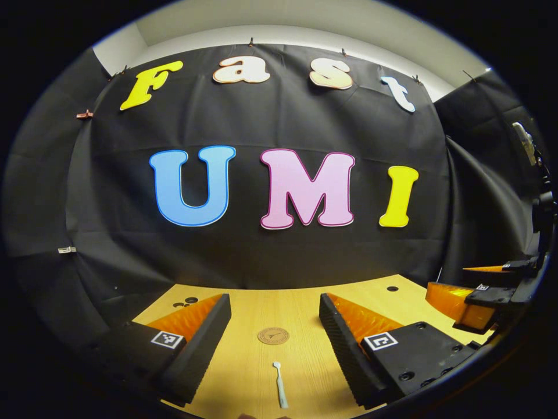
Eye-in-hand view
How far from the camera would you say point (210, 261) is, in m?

It's 0.656 metres away.

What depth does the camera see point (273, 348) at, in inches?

Looks like 13.8 inches.

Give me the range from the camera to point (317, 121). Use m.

Around 0.643 metres.

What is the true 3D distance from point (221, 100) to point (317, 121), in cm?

Just about 38.7 centimetres.

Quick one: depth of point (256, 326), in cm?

It's about 45.0 centimetres away.

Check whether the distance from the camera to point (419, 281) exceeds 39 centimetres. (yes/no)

yes

